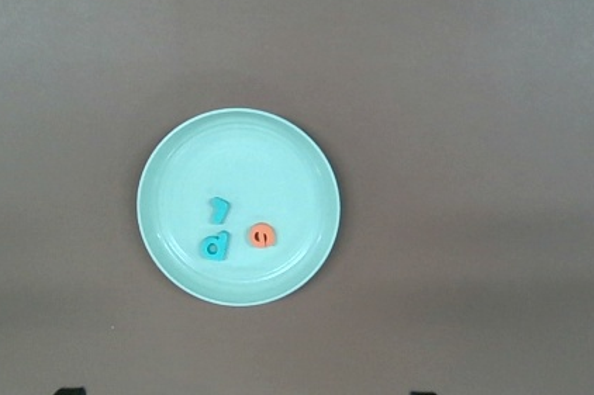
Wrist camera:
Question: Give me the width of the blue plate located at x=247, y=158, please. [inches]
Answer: roughly 7.8 inches

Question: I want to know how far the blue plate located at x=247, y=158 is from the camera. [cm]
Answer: roughly 54.1 centimetres

